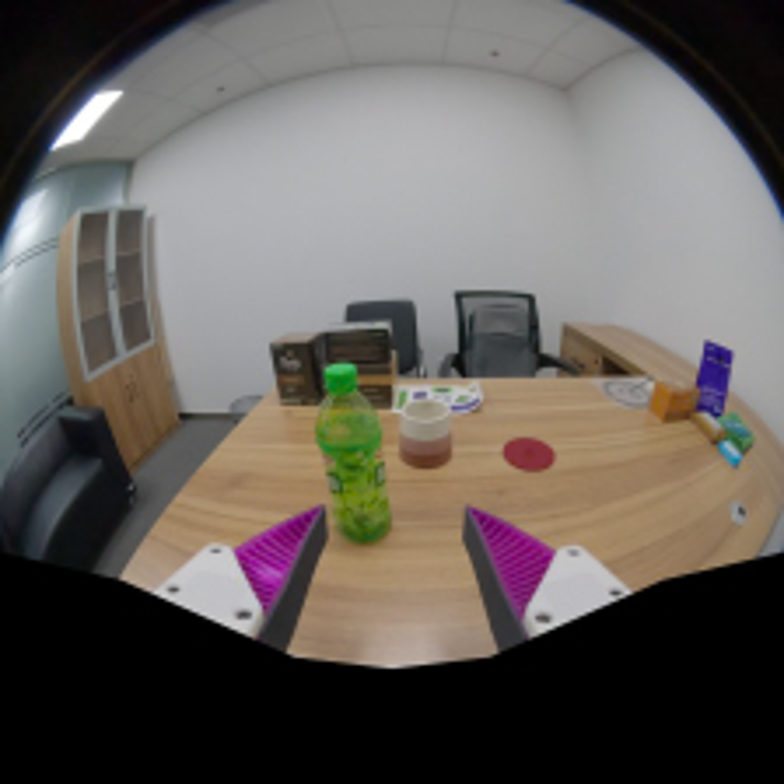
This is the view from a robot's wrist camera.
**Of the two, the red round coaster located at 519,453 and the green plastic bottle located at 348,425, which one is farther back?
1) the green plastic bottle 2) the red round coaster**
2) the red round coaster

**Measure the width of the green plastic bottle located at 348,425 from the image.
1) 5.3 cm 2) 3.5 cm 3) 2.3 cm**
1) 5.3 cm

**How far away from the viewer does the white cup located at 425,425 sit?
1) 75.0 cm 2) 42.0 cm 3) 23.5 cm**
2) 42.0 cm

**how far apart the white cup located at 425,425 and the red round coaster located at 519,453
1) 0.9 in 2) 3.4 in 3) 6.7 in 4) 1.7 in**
3) 6.7 in

